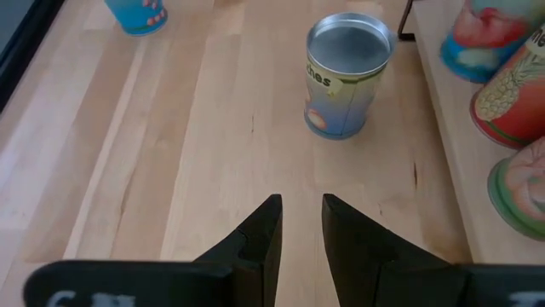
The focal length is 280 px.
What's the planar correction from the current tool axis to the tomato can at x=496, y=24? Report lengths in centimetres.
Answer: right by 16.4 cm / up by 8.0 cm
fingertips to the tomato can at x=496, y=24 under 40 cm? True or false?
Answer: true
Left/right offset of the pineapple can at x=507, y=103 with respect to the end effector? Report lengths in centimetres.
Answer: right by 16.2 cm
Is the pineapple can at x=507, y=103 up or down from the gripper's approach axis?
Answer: up
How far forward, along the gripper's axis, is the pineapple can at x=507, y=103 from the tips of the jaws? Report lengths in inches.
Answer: 4.2 in
